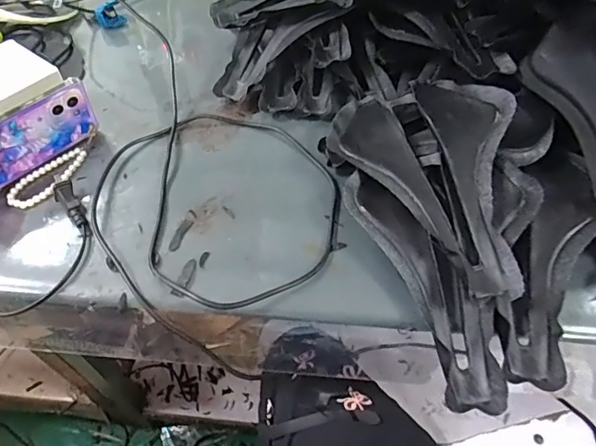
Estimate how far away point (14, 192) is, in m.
0.509
